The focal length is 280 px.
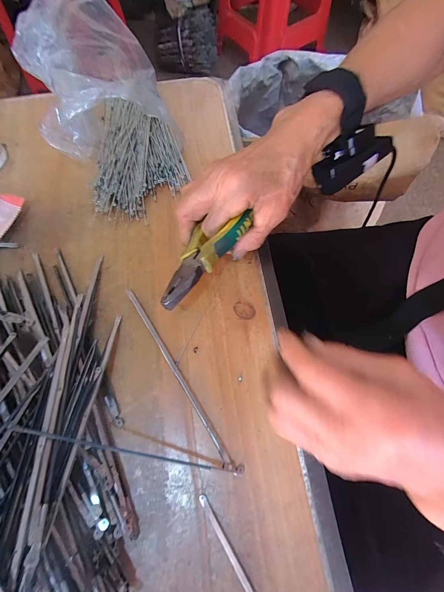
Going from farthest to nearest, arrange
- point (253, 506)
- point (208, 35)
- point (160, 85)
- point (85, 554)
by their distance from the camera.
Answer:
point (208, 35)
point (160, 85)
point (253, 506)
point (85, 554)

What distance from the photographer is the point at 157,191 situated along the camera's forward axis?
31.2 cm

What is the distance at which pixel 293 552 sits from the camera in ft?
0.645

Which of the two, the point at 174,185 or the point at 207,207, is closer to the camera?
the point at 207,207

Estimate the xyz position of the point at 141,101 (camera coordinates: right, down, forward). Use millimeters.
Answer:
(-81, -193, 277)

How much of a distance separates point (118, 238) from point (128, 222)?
0.067 ft

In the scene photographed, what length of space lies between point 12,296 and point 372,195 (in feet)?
1.675

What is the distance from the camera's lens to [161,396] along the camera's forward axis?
234 millimetres

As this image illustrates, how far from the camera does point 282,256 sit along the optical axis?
0.403 metres

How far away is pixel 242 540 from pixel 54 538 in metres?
0.129

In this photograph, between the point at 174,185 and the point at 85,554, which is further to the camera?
the point at 174,185

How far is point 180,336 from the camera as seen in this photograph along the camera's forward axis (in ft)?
0.823

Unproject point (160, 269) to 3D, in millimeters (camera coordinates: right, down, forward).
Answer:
(-63, -26, 277)

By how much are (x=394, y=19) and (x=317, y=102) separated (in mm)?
105

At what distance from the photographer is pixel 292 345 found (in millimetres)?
181

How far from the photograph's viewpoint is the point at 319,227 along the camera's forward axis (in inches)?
25.26

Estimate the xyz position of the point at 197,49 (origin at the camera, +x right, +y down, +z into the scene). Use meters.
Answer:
(-0.115, -1.088, 1.254)

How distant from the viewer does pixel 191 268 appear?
22.6 cm

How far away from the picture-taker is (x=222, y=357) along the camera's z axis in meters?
0.248

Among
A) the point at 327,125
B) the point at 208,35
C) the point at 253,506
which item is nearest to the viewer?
the point at 253,506

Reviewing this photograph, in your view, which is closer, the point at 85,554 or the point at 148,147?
the point at 85,554

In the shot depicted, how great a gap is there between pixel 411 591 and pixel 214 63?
1.829 m

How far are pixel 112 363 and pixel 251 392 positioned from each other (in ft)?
0.412
